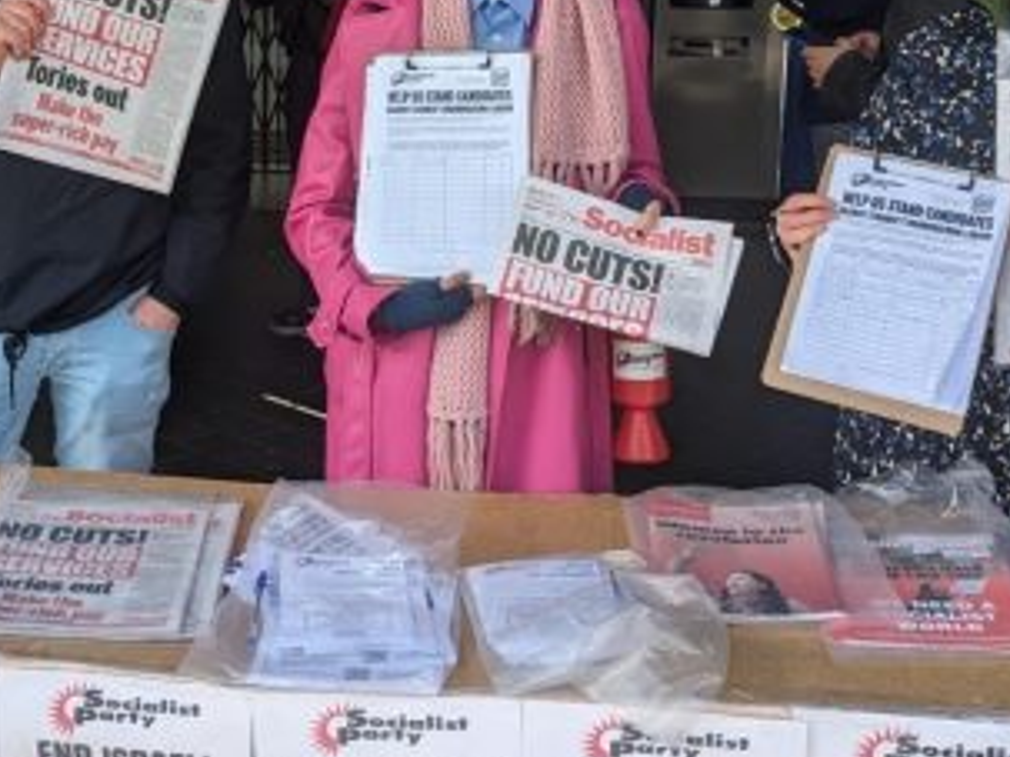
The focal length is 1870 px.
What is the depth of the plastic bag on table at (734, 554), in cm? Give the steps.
Opposite edges: (630, 546), (831, 546)
Actual size ≈ 23.2 cm
Apparent size = 831 - 630 = 201 px
Distance from the camera = focal length × actual size / apparent size = 1870 × 23.2 / 201 = 215.8 cm
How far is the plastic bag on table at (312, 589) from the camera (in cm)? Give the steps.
Opposite edges: (195, 645), (458, 645)
Actual size ≈ 28.0 cm
Apparent size = 458 - 195 = 263 px
Distance from the camera = focal length × actual size / apparent size = 1870 × 28.0 / 263 = 199.1 cm
